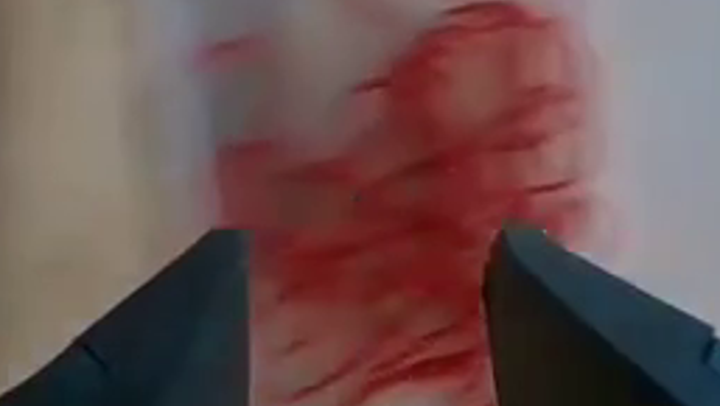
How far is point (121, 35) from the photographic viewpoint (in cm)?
22.8

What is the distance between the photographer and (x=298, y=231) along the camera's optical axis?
9.31 inches

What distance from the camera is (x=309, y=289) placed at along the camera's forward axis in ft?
0.776

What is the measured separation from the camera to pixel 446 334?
248 millimetres

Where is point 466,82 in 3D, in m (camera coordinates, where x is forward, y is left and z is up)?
(0.254, -0.029, 0.034)

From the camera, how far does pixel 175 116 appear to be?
0.232 meters

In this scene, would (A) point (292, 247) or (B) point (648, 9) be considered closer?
(A) point (292, 247)

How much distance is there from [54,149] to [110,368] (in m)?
0.165

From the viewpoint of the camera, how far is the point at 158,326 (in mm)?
75

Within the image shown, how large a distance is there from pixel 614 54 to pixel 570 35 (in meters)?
0.017

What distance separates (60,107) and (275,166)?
0.187ft

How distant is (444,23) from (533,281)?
0.178 metres

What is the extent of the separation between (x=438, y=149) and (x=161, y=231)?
0.251ft

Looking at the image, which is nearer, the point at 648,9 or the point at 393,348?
the point at 393,348

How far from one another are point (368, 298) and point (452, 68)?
67mm

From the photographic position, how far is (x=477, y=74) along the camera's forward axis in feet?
0.839

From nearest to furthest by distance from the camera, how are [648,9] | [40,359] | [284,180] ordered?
1. [40,359]
2. [284,180]
3. [648,9]

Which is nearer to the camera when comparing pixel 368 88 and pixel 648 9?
pixel 368 88

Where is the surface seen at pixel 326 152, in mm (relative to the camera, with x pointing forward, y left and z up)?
(241, 9, 14)

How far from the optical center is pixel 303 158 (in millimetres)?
240

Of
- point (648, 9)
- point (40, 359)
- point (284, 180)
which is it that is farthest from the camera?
point (648, 9)

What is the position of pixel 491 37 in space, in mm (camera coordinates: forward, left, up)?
(260, -37, 48)

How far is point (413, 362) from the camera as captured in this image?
9.66 inches
